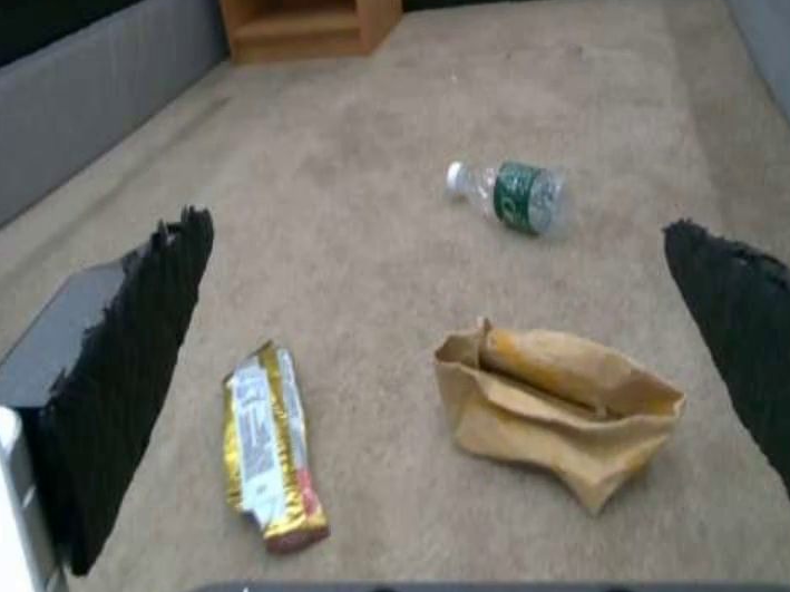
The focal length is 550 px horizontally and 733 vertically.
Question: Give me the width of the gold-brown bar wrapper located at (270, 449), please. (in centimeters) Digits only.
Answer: 7.2

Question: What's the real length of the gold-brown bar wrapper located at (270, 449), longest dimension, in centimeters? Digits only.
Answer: 16.4

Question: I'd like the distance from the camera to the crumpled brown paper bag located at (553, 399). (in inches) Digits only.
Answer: 17.3

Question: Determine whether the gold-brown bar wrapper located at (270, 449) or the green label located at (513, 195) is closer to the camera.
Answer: gold-brown bar wrapper

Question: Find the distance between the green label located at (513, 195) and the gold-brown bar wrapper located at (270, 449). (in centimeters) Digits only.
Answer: 36.8

